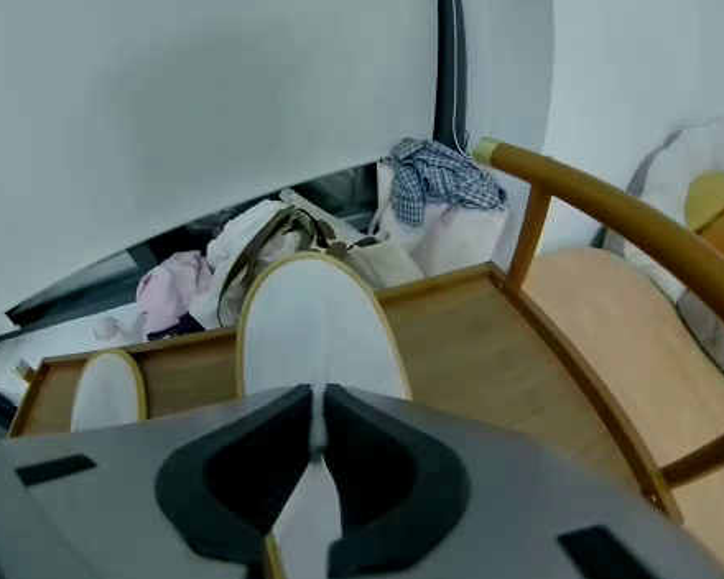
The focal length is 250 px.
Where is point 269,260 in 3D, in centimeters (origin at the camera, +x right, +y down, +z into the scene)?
(-17.8, -5.5, 45.3)

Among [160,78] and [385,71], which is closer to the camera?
[160,78]

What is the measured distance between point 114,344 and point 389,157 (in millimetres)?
879

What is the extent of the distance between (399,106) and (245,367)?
633mm

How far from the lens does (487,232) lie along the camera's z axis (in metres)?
0.426

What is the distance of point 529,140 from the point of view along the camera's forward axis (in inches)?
15.03

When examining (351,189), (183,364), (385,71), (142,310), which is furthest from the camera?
(351,189)

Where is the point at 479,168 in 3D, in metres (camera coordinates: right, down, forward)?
(0.247, -0.241, 0.461)

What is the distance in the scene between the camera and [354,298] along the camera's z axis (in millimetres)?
152

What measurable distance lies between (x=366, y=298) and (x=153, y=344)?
243 mm

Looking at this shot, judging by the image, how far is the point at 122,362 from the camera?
19.4cm

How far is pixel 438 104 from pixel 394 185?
261 millimetres

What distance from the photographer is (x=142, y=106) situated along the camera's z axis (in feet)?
0.956

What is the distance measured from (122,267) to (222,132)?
75.8cm

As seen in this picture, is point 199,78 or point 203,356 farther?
point 199,78

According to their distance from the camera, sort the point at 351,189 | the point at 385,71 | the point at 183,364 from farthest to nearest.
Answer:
the point at 351,189, the point at 385,71, the point at 183,364

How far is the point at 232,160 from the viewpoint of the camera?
45.4cm

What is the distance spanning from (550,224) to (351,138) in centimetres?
50.2

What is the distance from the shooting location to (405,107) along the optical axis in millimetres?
517

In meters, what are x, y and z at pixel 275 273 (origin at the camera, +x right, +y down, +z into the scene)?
(-0.055, -0.010, 0.152)

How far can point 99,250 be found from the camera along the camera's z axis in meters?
0.433

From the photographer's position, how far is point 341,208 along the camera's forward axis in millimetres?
814

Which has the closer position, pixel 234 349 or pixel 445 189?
pixel 234 349
